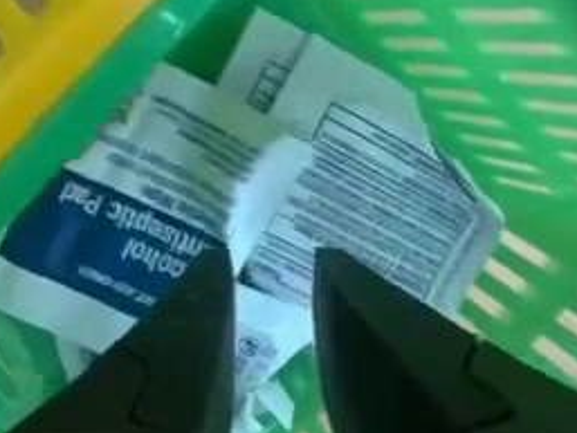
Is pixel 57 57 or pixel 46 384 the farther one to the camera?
pixel 46 384

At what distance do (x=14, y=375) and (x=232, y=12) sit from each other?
0.082 m

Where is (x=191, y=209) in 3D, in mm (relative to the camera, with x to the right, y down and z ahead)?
(-17, -1, 127)

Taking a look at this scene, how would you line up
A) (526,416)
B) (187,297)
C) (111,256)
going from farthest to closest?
(111,256) > (187,297) > (526,416)

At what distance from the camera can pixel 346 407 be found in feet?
0.298

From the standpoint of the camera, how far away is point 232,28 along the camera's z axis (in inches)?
5.17

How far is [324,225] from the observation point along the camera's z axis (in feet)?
0.444

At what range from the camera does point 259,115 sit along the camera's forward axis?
12.7 cm

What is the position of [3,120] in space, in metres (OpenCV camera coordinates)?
(-0.028, -0.009, 0.069)

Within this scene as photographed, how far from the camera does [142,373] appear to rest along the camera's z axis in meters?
0.068

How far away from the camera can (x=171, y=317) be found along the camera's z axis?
0.081 metres

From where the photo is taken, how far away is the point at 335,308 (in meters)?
0.092

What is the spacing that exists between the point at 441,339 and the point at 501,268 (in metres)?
0.090

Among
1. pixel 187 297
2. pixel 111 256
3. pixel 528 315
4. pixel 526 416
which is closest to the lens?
pixel 526 416

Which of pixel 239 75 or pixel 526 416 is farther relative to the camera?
pixel 239 75

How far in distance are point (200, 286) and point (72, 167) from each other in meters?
0.041

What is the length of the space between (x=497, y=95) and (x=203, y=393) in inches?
3.41

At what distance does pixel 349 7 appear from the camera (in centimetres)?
13.5

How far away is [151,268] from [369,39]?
59 mm

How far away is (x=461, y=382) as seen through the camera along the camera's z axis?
0.070 metres

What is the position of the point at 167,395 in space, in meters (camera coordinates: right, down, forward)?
(-0.011, 0.016, 0.065)

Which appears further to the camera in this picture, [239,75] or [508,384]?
[239,75]
